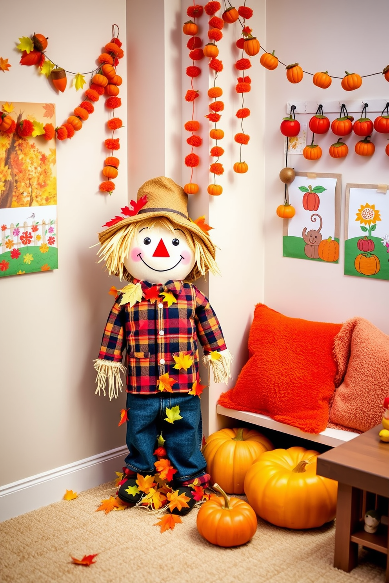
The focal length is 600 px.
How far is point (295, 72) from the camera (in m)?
2.38
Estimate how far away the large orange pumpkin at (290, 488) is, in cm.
216.2
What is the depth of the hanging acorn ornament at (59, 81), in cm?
231.6
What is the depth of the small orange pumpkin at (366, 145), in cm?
235.5
